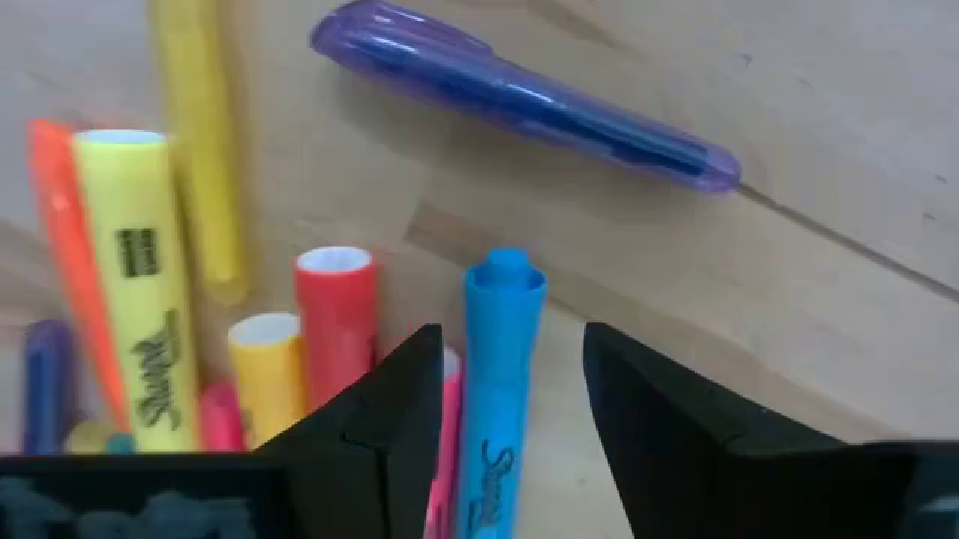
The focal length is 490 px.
how much sideways and how much vertical for the gripper to target the fat yellow marker at pixel (128,277) 0.092 m to the left, 0.013 m up
Robot, how far are your fingertips from the purple marker at pixel (519,99)? 0.053 m
What distance separates the fat yellow marker at pixel (128,277) from the camera? 0.113 m
